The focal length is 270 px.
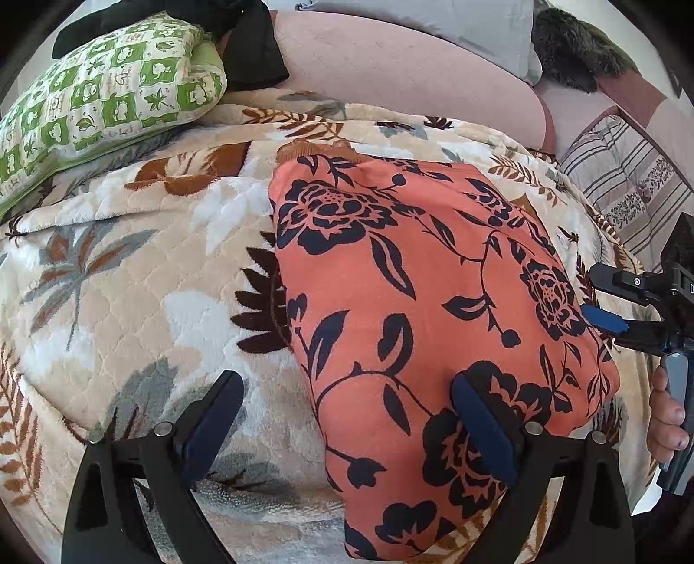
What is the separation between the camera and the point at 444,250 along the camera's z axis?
14.3cm

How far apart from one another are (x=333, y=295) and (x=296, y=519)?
0.358 feet

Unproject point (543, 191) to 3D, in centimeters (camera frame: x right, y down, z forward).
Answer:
(34.9, -18.9, 34.5)

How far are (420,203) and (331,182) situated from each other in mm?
64

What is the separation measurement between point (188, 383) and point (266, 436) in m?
0.053

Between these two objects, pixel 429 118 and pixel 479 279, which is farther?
pixel 429 118

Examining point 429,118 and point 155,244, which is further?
point 429,118

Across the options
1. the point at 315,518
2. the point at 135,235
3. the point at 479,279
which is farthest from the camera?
the point at 135,235

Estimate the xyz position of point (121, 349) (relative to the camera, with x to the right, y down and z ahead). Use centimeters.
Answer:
(-14.2, 3.3, 12.2)

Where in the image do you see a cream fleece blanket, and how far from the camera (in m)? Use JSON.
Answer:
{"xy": [129, 303], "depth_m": 0.138}

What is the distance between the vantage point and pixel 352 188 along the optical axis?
0.173 meters

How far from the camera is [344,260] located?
12.1 cm

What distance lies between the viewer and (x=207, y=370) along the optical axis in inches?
5.25

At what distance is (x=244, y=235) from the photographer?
0.189 metres

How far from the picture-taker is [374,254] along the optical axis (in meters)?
0.122

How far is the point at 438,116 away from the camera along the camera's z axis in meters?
0.374

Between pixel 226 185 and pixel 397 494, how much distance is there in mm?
244

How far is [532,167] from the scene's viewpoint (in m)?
0.409
